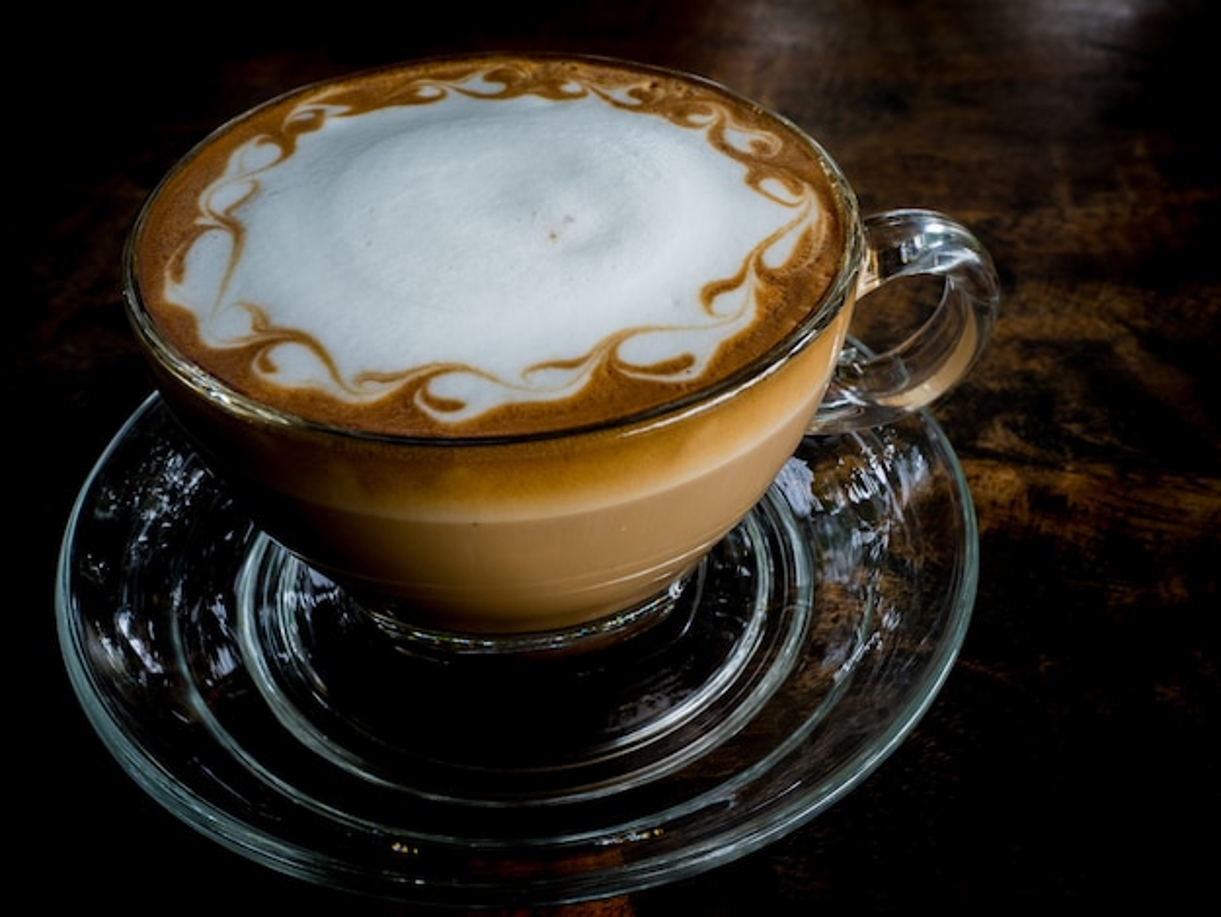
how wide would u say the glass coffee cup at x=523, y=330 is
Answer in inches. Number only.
3.3
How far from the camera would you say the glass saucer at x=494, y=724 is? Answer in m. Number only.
0.300
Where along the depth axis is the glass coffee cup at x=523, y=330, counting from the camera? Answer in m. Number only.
0.264
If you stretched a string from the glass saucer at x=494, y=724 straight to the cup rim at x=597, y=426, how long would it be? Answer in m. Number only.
0.066
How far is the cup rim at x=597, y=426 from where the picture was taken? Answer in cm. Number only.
25.3
